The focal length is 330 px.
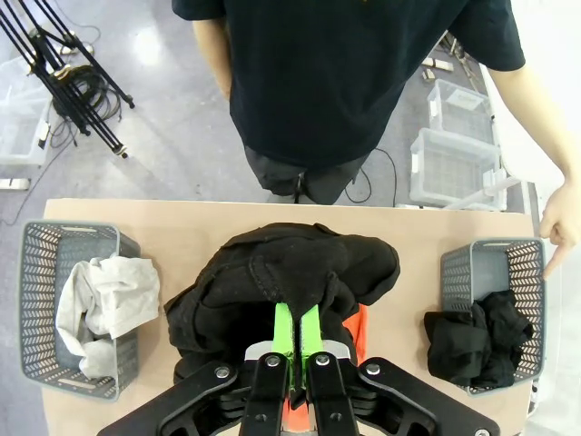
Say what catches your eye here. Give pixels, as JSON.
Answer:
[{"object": "large black garment", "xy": [290, 268]}]

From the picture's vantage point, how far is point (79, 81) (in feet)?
5.089

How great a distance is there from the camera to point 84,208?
607 millimetres

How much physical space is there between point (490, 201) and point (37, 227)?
1.953m

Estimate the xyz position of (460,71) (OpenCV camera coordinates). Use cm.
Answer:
(116.8, -101.1, 186.8)

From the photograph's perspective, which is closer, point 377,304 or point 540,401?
point 377,304

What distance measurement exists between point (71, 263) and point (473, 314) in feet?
2.570

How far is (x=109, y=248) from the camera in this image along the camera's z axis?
0.589m

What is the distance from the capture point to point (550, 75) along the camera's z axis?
0.865m

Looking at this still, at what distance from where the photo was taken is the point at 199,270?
60.4 centimetres

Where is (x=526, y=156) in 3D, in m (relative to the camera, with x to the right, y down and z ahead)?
(0.672, -0.179, 0.750)

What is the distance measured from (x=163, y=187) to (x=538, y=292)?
1520 millimetres

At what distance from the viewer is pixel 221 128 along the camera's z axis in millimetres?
1592

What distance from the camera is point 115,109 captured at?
5.077ft

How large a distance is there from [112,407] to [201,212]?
455mm

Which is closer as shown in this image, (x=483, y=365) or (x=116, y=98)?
(x=483, y=365)

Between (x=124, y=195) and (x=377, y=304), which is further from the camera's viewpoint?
(x=124, y=195)

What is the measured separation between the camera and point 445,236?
66.5 centimetres
